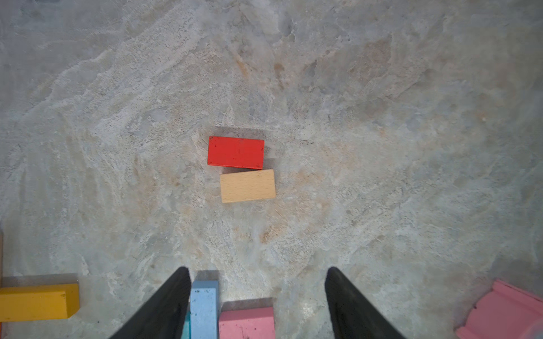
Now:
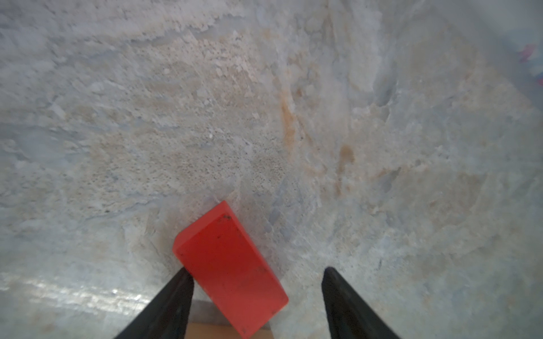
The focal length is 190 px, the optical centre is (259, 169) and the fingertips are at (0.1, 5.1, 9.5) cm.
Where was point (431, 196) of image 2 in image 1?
[348, 66]
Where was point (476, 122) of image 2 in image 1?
[361, 10]
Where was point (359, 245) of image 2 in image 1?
[309, 111]
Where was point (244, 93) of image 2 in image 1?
[217, 64]
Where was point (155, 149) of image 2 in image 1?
[192, 101]
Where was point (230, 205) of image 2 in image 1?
[229, 113]
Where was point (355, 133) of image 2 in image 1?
[278, 55]
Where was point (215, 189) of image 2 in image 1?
[220, 108]
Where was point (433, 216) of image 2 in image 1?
[357, 77]
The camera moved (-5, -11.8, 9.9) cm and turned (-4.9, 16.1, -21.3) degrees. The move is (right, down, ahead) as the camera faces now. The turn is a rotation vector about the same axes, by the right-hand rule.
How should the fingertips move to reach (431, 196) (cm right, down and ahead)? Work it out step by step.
In image 1: (348, 66)
Lens distortion: small, but non-square pixels can throw off triangulation
Depth ~ 14.3 cm
Right of the camera = (x - centre x) * depth / focal length = (431 - 259) * 14.3 / 190 = 12.9 cm
Down from the camera = (y - centre y) * depth / focal length = (196 - 169) * 14.3 / 190 = 2.0 cm
From the fingertips = (right, down, depth) - fingertips = (12.9, 2.0, 14.3) - (0.1, 5.1, 9.5) = (12.8, -3.1, 4.8) cm
If I closed now, would that point be between the fingertips? no
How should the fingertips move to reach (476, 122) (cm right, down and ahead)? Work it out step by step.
In image 1: (361, 10)
Lens distortion: small
With the camera's turn undone = (361, 10) rotated by (4.9, -16.1, 21.3) degrees = (353, 42)
Shift in x = 353 - 476 = -123 px
Pixels from centre = 353 - 259 = 94 px
Depth = (focal length * move right - pixels from centre * move ahead) / shift = (190 * (-5) - 94 * 9.9) / (-123) = (-950 - 930.6) / (-123) = -1880.6 / (-123) = 15.3 cm
Right of the camera ~ 17.5 cm
Down from the camera ~ -3.5 cm
From the fingertips = (right, down, depth) - fingertips = (17.5, -3.5, 15.3) - (0.1, 5.1, 9.5) = (17.4, -8.6, 5.8) cm
If I closed now, would that point be between the fingertips? no
